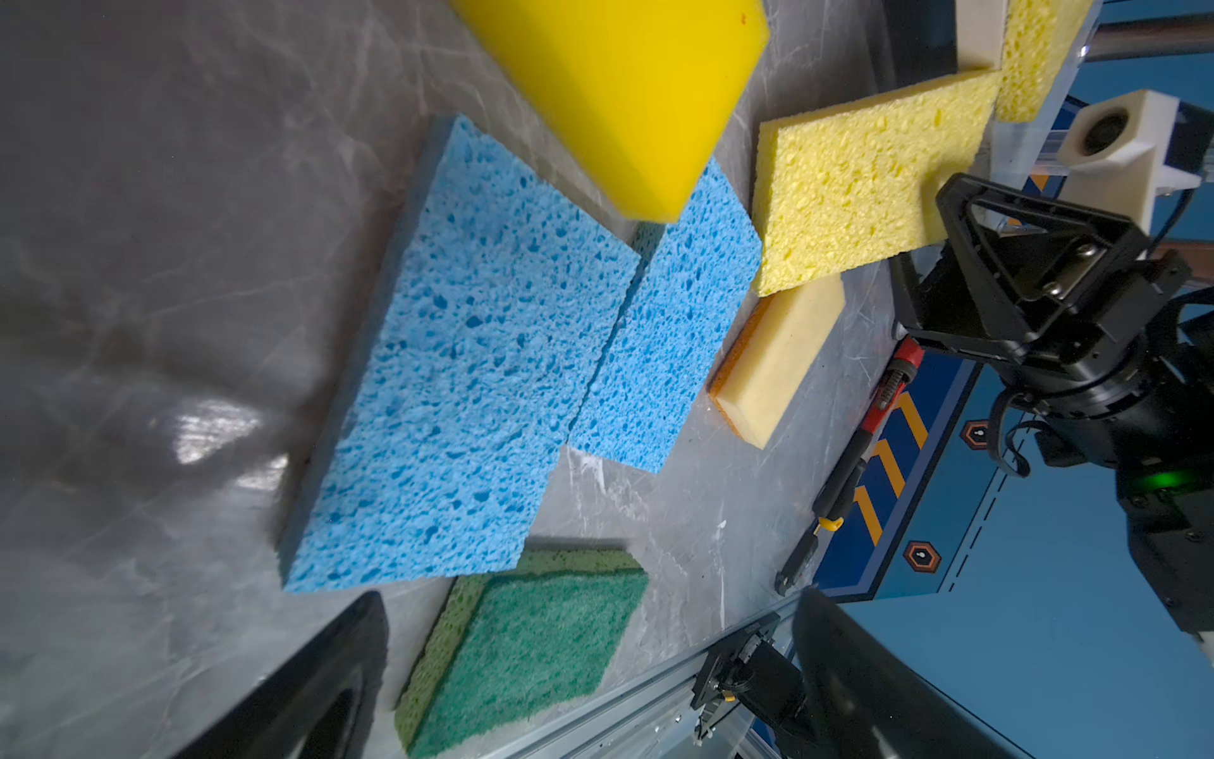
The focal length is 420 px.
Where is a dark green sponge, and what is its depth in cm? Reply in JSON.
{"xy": [525, 636], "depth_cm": 17.7}
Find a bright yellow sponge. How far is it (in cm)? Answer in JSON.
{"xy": [1043, 22], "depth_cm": 18.4}
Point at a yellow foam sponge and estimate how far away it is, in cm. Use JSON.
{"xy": [853, 169], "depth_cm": 19.9}
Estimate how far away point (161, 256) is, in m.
0.086
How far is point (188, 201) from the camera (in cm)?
8.6
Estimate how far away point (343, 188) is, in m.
0.102
